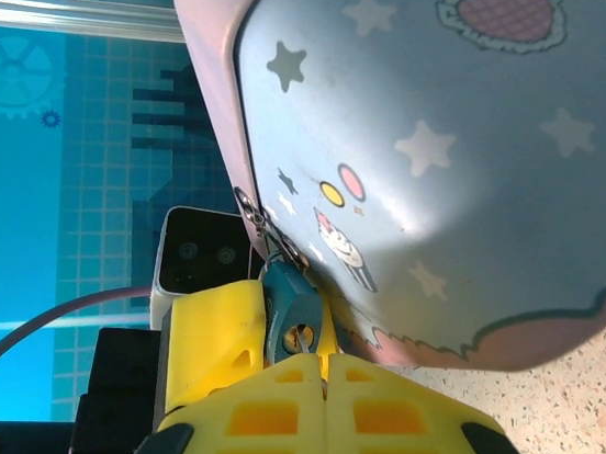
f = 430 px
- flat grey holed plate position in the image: no flat grey holed plate in view
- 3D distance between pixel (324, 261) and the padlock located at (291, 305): 0.6 in
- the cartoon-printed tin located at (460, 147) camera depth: 2.3 in
